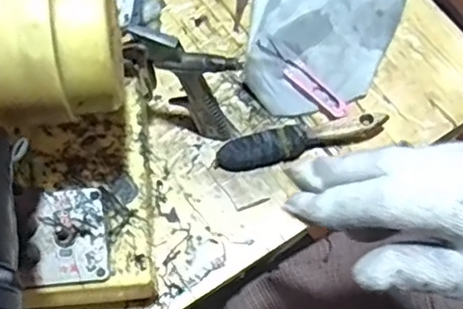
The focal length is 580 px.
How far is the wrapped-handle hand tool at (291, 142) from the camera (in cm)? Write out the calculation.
Edges: (216, 161), (388, 116)
Actual span across the line of sight ≈ 15.6 cm
Span in the image = √((388 - 216)² + (161 - 116)²) = 178 px
Depth = focal length × actual span / span in the image = 580 × 15.6 / 178 = 50.8 cm
